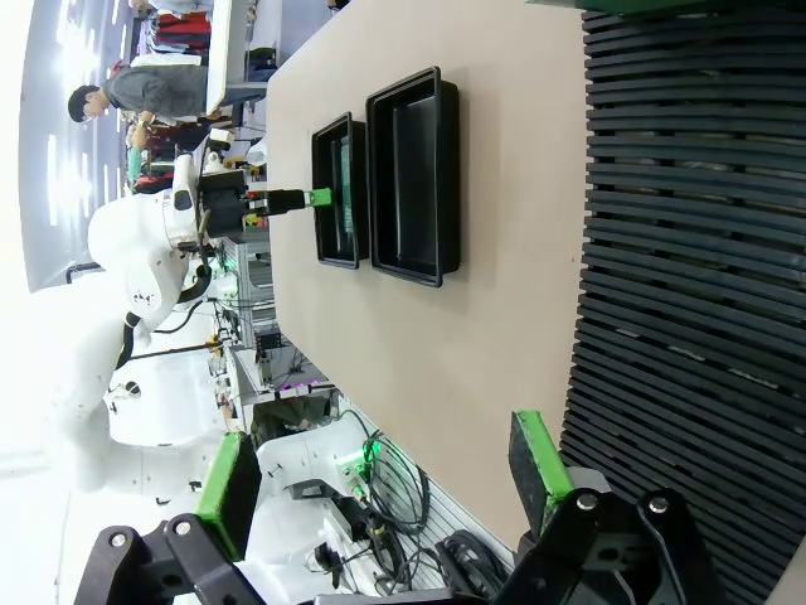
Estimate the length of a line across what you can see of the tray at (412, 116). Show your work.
Physical size ~ 19.3 cm
Edges: (411, 76), (416, 282)
Apparent size = sqrt((416 - 411)**2 + (282 - 76)**2) = 206 px
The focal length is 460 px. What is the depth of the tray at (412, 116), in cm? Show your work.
Depth = focal length * physical size / apparent size = 460 * 19.3 / 206 = 43.1 cm
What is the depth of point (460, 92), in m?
0.363
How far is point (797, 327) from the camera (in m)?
0.152
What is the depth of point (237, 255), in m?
2.355
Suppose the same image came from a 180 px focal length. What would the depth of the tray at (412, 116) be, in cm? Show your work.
Depth = focal length * physical size / apparent size = 180 * 19.3 / 206 = 16.9 cm
